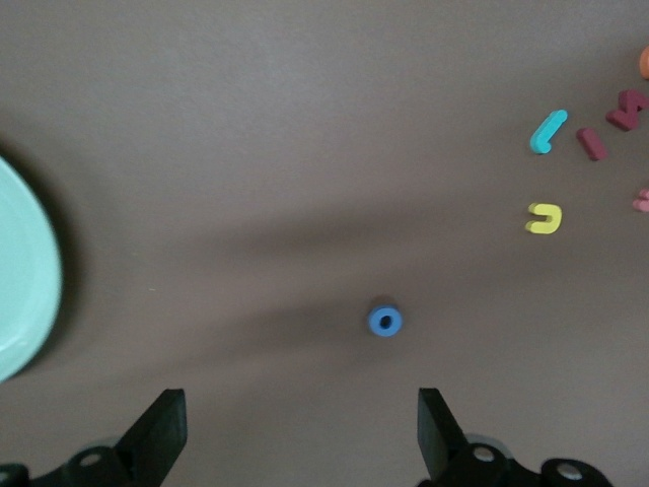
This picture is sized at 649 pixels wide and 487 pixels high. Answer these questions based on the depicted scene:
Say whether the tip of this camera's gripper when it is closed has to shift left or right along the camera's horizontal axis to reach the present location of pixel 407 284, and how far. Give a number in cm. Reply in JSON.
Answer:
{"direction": "right", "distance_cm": 7.3}

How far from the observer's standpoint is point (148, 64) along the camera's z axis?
25.5 centimetres

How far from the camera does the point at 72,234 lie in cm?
27.3

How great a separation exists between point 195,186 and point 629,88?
332 mm

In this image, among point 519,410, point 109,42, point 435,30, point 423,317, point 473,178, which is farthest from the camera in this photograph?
point 519,410

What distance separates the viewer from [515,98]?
0.944 ft

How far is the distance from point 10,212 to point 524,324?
0.395 m

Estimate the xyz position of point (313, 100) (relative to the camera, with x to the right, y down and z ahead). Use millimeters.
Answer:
(-10, -102, 272)

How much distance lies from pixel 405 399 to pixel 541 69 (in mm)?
280

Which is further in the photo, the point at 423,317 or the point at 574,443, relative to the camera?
the point at 574,443

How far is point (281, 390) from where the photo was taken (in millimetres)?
320

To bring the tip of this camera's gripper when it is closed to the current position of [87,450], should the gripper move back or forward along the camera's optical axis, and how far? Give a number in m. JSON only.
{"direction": "back", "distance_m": 0.059}

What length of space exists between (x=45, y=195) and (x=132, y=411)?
0.575 feet

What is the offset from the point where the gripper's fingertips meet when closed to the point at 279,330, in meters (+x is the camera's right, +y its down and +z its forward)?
(-0.028, 0.002, 0.144)

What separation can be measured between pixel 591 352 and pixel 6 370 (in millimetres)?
461

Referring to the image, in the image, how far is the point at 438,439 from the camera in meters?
0.121

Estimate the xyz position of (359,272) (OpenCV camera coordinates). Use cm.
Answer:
(2.5, 1.9, 30.5)

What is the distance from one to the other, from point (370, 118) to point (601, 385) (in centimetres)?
32.0

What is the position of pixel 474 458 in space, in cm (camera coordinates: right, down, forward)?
(3.8, 5.5, 10.2)

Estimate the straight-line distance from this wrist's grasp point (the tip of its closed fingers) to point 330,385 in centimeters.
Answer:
16.8

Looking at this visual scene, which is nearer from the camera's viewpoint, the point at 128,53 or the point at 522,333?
the point at 128,53

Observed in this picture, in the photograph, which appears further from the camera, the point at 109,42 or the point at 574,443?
the point at 574,443

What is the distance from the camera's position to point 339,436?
1.105 ft

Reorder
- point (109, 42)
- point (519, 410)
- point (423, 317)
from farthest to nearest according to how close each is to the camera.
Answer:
point (519, 410), point (423, 317), point (109, 42)

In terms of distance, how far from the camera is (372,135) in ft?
0.926

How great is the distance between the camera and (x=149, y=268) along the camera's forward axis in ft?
0.936

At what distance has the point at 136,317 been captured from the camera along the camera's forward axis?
292mm
